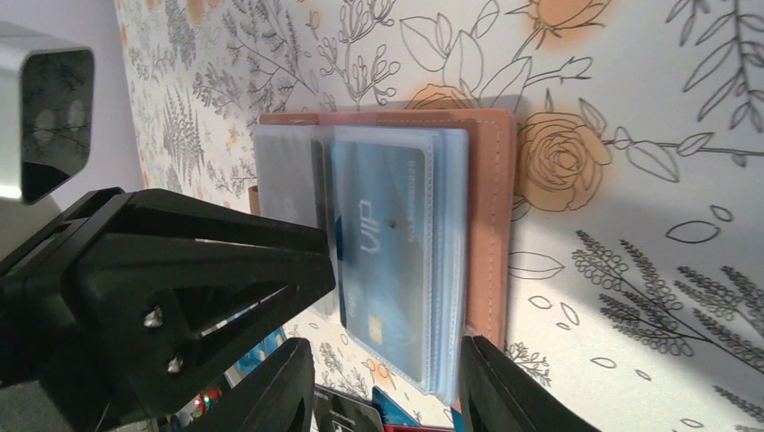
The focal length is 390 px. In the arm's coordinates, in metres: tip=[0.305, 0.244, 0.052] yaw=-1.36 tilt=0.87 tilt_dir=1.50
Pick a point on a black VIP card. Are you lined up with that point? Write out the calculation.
Black VIP card: pixel (346, 414)
Where the gripper would land if lowered straight down: (486, 310)
Error right in the picture ≈ -0.092 m
Error up in the picture ≈ -0.100 m
Picture right, in the arm's axes = (cos(yaw), sin(yaw)) = (cos(-1.36), sin(-1.36)) = (0.209, -0.978)
Picture up, in the arm's axes = (-sin(yaw), cos(yaw)) = (0.978, 0.209)
Move = error right × picture right + error up × picture up = -0.092 × (0.209, -0.978) + (-0.100) × (0.978, 0.209) = (-0.117, 0.069) m
Goal = tip + move = (0.305, 0.244) + (-0.117, 0.069) = (0.188, 0.313) m
Length of the move = √((-0.117)² + 0.069²) = 0.136 m
Lined up (within 0.02 m)? 0.136 ≥ 0.02, so no
